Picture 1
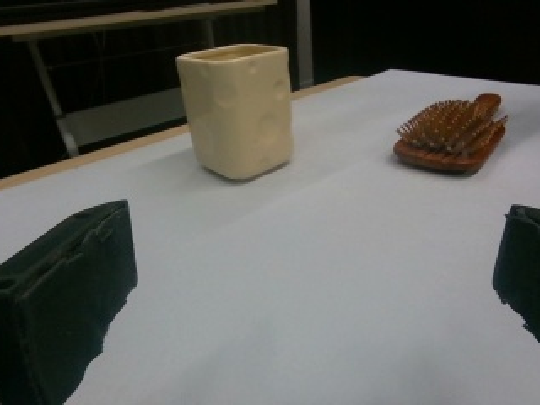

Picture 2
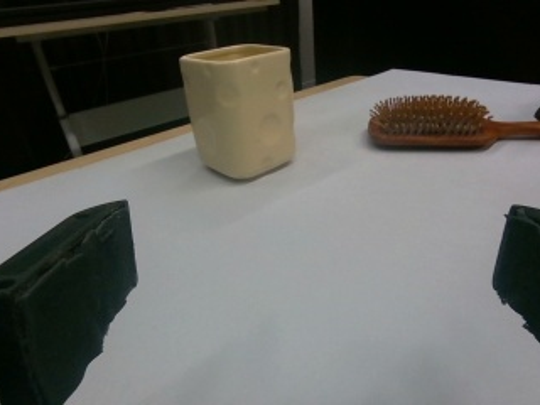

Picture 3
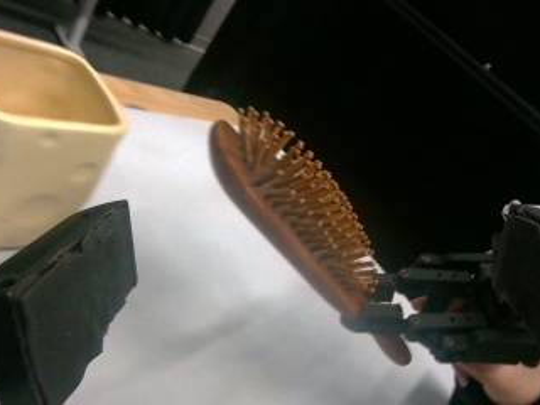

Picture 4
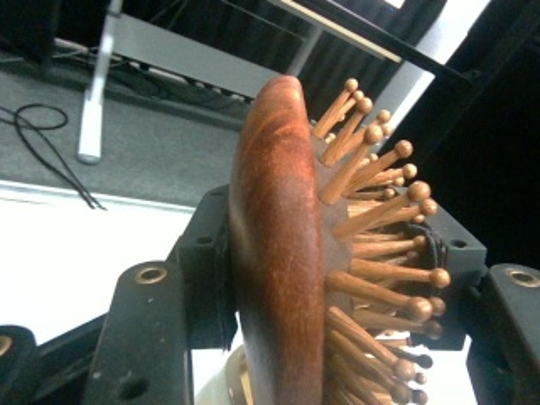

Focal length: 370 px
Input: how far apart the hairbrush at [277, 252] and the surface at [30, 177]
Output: 1299 millimetres.
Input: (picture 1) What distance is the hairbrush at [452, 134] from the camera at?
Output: 337 millimetres.
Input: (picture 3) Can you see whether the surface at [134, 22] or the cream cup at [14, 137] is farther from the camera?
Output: The surface at [134, 22].
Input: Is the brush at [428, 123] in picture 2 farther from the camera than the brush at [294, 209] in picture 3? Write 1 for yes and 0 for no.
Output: 1
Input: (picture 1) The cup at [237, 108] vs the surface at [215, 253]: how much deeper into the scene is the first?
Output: 51 millimetres.
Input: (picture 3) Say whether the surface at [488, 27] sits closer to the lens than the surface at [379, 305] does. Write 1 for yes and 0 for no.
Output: 0
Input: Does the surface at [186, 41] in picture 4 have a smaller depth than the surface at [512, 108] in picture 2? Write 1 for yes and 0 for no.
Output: 0
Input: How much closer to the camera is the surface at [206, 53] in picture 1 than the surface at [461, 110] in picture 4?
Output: 881 millimetres.
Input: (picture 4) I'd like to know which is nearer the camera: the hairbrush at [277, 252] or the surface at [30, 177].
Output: The hairbrush at [277, 252].
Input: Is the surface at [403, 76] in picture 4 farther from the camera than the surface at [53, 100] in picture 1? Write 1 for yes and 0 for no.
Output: 1
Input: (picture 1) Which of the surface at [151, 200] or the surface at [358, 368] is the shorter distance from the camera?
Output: The surface at [358, 368].
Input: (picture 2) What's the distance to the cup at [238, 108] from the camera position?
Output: 314 millimetres.
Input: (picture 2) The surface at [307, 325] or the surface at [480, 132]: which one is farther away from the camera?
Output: The surface at [480, 132].
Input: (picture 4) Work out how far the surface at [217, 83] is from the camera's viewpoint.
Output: 1590 millimetres.
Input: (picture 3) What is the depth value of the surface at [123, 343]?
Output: 250 millimetres.
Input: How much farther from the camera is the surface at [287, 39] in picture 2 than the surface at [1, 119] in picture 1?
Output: 953 millimetres.
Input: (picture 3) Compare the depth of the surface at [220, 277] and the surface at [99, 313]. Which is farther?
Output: The surface at [220, 277].
